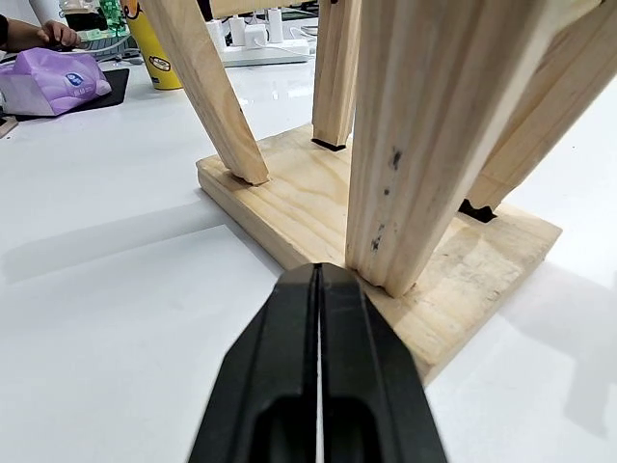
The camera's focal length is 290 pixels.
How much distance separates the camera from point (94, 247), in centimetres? Somewhere near 21.5 centimetres.
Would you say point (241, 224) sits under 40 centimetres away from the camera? yes
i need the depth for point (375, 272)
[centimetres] I'd say 12.6 centimetres.
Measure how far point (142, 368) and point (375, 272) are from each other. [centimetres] Best guess: 12.4 centimetres.
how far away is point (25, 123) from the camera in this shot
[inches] Around 16.2 inches.
